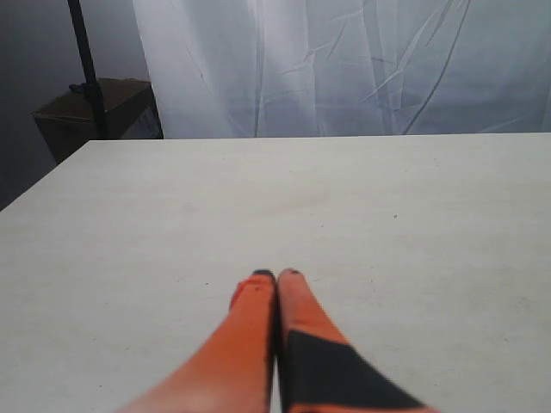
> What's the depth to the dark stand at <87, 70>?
79.1 centimetres
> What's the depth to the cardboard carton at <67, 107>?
90.0 centimetres
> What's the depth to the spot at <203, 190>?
56.4 centimetres
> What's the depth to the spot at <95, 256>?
45.5 centimetres
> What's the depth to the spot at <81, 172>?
63.9 centimetres
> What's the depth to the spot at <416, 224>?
46.6 centimetres
